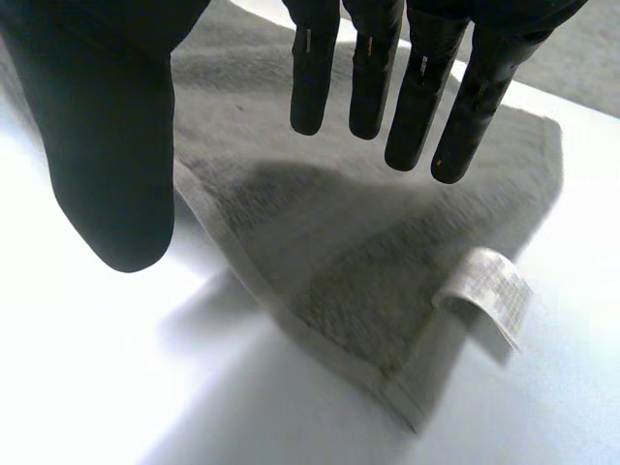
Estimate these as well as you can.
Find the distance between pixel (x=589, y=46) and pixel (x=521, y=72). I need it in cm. Approximately 8.2 centimeters
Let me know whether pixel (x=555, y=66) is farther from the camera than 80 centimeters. No
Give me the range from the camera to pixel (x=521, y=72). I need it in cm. Approximately 56.1 centimeters
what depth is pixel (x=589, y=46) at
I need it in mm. Approximately 507 millimeters
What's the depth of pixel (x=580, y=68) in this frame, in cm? Approximately 52.2 centimeters
